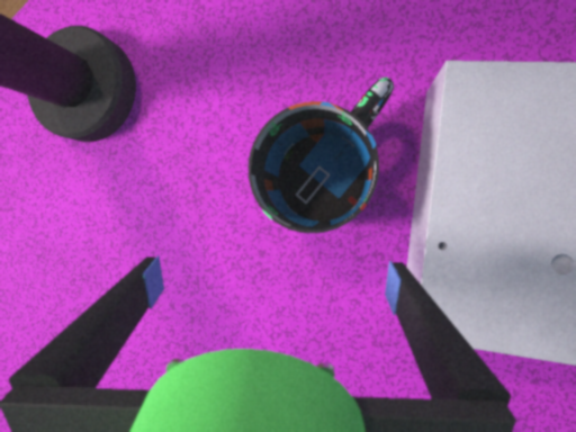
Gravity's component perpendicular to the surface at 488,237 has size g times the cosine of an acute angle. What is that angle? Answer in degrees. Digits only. 0
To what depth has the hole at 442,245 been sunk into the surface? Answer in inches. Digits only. 0.3
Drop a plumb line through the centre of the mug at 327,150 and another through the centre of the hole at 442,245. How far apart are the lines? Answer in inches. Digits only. 3.3
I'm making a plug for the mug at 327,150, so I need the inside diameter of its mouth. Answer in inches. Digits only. 2.7
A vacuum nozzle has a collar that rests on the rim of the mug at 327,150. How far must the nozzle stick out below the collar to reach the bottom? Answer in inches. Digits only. 2.3
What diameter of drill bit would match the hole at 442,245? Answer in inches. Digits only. 0.2
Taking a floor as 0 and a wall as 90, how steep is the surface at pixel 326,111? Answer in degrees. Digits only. 89
